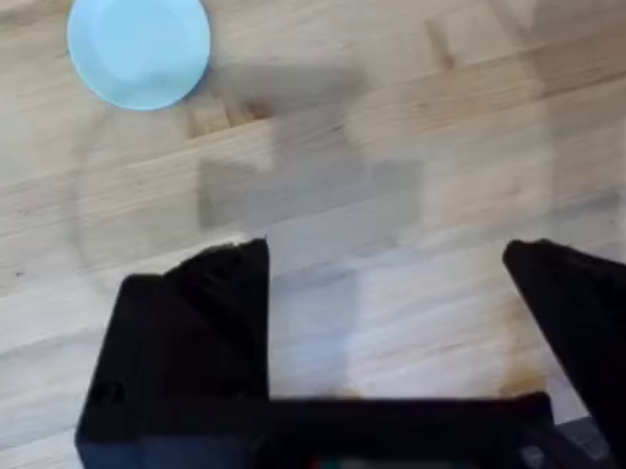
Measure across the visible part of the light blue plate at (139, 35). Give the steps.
Actual span ≈ 11.6 cm
Edge pixels: (67, 37), (211, 37)
Span in the image = 211 - 67 = 144 px
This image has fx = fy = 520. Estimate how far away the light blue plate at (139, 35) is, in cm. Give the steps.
Distance = focal length · actual span / span in the image = 520 · 11.6 / 144 = 41.9 cm
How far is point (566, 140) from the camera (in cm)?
47.2
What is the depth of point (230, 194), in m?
0.46
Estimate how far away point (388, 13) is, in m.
0.45
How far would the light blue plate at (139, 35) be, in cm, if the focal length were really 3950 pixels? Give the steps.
Distance = focal length · actual span / span in the image = 3950 · 11.6 / 144 = 318.2 cm
